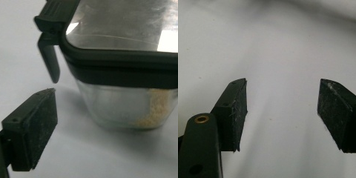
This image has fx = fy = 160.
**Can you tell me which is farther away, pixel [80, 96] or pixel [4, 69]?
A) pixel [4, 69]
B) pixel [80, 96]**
A

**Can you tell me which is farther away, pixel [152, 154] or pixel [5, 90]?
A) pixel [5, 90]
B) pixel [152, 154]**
A

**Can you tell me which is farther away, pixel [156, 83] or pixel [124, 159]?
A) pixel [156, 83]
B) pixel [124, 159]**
B

